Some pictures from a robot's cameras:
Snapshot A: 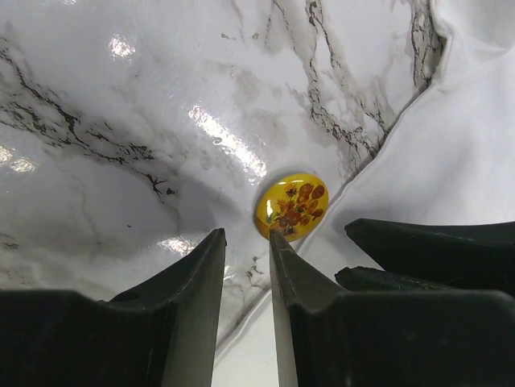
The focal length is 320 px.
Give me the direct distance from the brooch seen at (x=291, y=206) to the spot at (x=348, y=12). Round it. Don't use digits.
four inches

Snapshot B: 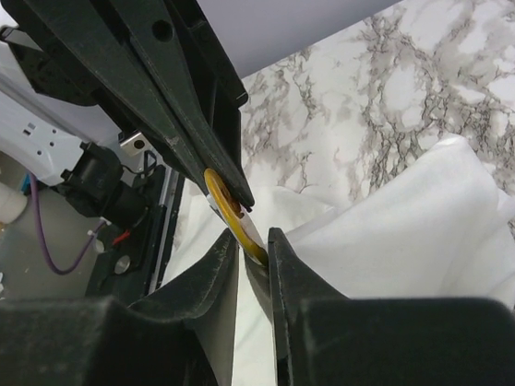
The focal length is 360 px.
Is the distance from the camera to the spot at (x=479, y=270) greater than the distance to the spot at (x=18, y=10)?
yes

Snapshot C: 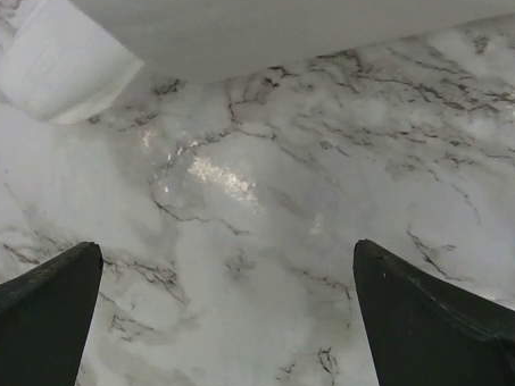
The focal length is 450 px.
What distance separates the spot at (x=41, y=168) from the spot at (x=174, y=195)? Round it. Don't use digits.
four inches

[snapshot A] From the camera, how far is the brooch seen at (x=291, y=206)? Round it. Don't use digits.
seven inches

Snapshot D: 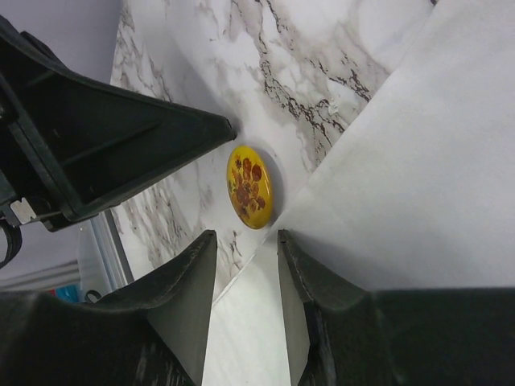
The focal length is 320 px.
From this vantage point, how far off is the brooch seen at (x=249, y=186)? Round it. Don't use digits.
six inches

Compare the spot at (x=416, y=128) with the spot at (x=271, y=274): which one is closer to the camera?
the spot at (x=416, y=128)

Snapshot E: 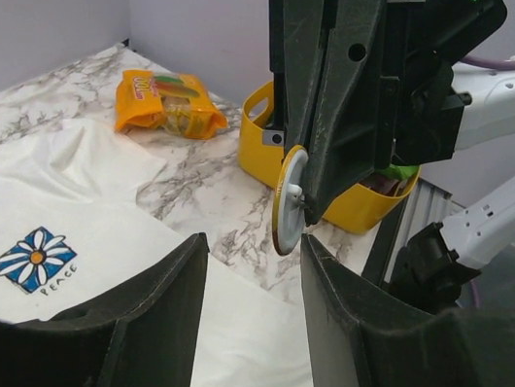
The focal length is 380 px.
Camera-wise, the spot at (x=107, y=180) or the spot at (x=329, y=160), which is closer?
the spot at (x=329, y=160)

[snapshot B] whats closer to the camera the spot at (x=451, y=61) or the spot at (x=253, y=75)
the spot at (x=451, y=61)

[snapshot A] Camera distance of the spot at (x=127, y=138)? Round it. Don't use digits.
five inches

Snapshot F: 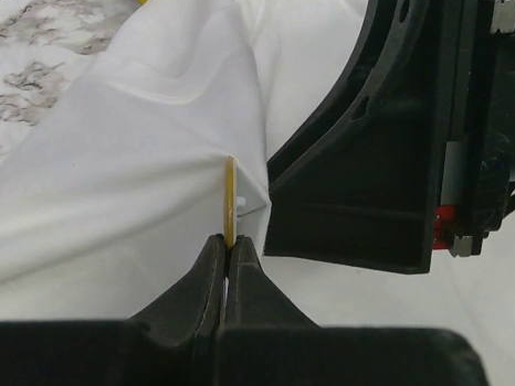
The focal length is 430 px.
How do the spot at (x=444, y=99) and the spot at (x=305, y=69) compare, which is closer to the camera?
the spot at (x=444, y=99)

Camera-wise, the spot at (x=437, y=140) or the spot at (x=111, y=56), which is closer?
the spot at (x=437, y=140)

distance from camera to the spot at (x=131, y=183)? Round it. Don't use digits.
eight inches

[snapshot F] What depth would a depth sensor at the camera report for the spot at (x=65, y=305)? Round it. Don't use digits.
nine inches

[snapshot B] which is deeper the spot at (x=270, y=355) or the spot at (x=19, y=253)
the spot at (x=19, y=253)

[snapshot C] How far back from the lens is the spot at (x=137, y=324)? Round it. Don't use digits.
ten inches

